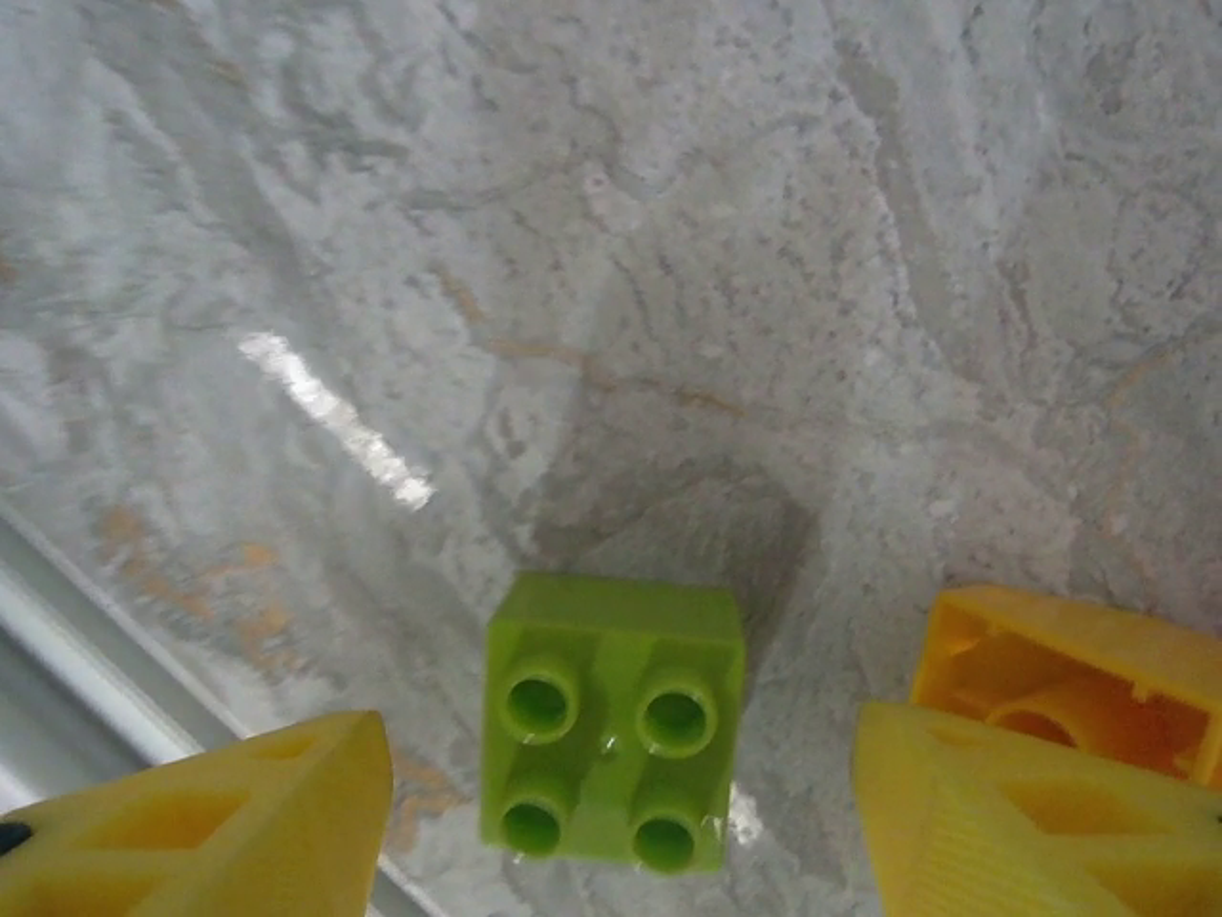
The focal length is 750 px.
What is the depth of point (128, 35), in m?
0.101
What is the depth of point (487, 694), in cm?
9.2
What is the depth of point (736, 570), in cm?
10.7
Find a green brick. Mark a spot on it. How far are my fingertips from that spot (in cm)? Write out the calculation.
Where the fingertips would meet: at (622, 741), depth ≈ 9.3 cm
Green brick: at (613, 692), depth ≈ 9.0 cm
Forward = object depth - fingertip depth = 9.0 - 9.3 = -0.3 cm
Right of the fingertips ≈ -0.1 cm
Down from the fingertips ≈ -0.7 cm
Total distance = sqrt(forward^2 + right^2 + down^2) = sqrt((-0.3)^2 + (-0.1)^2 + (-0.7)^2) = 0.8 cm
